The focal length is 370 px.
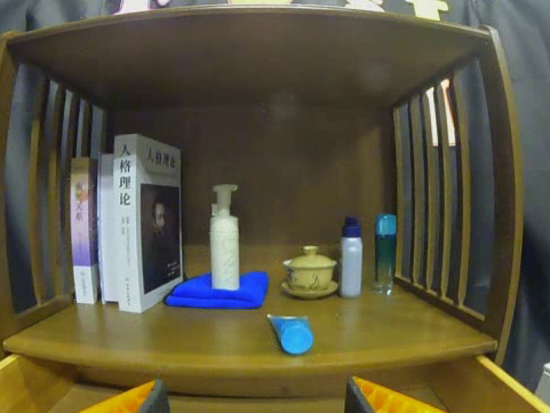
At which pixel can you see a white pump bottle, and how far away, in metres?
(223, 241), 0.552 metres

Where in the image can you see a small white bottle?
(351, 259)

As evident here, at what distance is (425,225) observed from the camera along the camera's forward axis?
0.526 m

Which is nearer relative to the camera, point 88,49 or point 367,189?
point 88,49

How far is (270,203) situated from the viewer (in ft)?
2.180

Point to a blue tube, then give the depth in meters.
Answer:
[292, 334], 0.333 meters

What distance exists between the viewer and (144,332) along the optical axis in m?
0.382

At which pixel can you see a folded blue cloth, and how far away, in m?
(206, 296), 0.500 m

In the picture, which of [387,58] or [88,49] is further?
[387,58]

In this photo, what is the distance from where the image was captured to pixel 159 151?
533mm

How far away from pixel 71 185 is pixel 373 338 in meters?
0.454

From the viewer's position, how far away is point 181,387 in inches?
16.34

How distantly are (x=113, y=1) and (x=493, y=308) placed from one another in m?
1.462

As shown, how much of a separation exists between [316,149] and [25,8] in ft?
3.965

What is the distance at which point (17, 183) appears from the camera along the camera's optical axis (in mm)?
852

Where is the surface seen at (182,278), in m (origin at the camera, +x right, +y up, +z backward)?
(-0.159, -0.141, -0.618)

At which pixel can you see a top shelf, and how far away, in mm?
[249, 34], 373 mm

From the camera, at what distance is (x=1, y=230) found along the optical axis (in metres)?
0.313

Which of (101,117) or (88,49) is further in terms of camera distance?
(101,117)

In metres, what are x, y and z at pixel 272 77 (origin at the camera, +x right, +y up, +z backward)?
(-0.001, 0.215, -0.515)

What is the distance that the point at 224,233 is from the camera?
0.552 meters

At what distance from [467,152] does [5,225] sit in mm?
538
